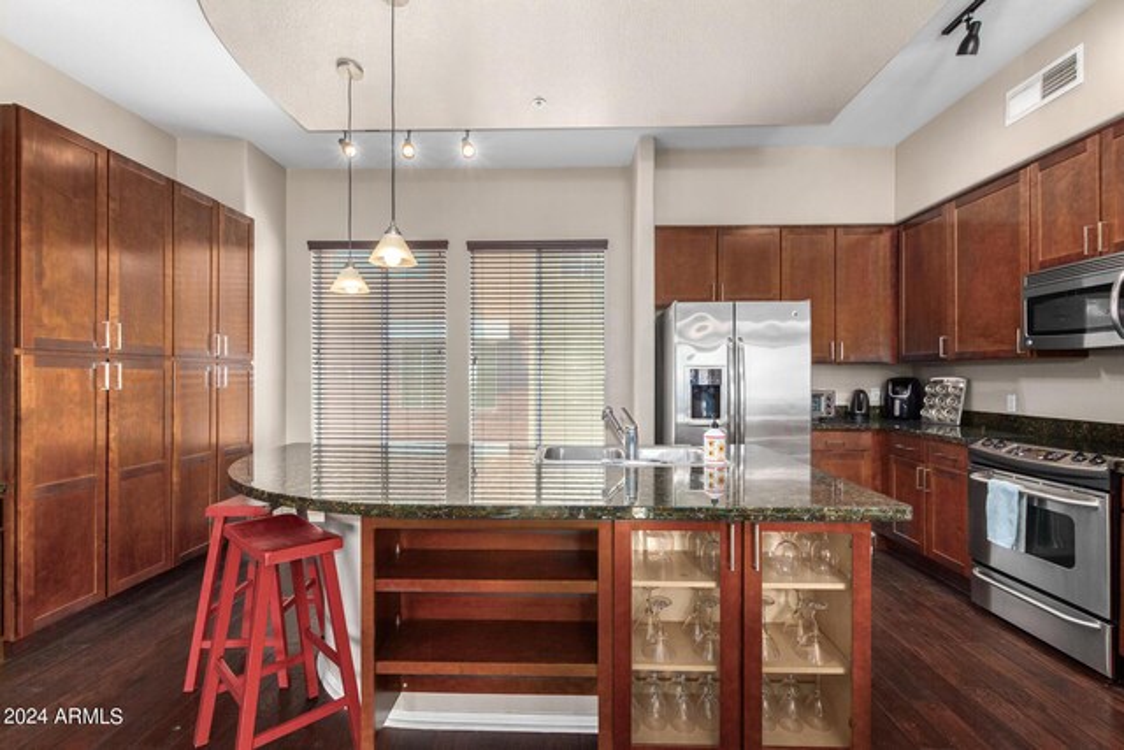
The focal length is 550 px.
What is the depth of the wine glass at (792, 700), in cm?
176.1
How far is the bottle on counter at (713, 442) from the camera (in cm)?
217.4
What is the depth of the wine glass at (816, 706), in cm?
177.5
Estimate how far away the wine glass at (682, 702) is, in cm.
177.4
